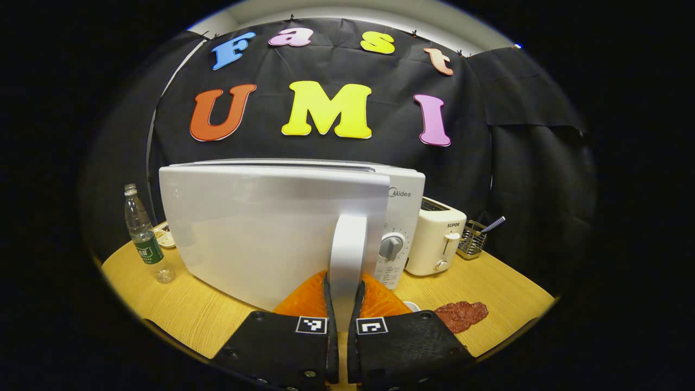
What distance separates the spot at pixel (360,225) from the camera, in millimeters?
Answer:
124 mm
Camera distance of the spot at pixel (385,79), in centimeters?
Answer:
59 cm
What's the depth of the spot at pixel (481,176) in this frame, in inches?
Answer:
26 in
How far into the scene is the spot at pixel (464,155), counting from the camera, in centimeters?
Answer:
64 cm
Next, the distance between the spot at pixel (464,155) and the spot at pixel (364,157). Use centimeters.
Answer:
48 cm
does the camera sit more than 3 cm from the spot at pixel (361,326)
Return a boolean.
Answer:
True
